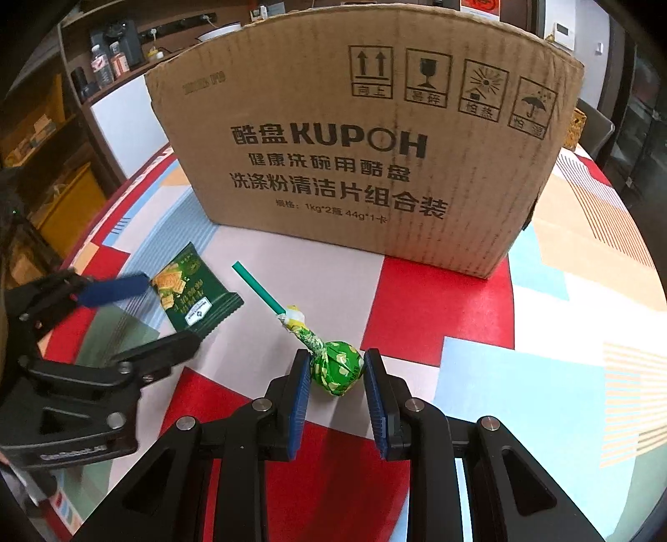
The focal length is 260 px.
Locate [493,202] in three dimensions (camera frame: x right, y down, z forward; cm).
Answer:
(7.6, -4.1, 10.3)

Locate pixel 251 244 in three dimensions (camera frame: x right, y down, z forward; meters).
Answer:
(-0.067, -0.033, 0.191)

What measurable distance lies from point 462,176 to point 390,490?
15.6 cm

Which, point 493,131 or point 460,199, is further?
point 460,199

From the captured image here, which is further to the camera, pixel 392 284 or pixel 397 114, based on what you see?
pixel 392 284

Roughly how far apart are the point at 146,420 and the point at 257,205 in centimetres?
17.1

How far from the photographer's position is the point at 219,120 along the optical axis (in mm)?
109

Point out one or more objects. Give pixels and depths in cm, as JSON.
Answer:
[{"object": "green lollipop", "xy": [337, 367], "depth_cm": 10.5}, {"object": "large cardboard box", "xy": [367, 138], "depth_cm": 10.0}]

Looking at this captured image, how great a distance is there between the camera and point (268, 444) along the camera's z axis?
0.211 feet

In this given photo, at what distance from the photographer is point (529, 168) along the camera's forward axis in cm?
7.9

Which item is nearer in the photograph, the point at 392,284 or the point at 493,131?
the point at 493,131

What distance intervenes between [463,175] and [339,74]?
6.9 centimetres

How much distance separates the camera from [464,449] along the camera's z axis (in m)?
0.063

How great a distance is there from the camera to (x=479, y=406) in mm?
115

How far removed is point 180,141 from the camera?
0.421 feet

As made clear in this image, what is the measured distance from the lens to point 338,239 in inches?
6.84

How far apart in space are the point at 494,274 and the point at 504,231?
0.055 metres

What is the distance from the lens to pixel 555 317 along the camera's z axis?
13.6cm
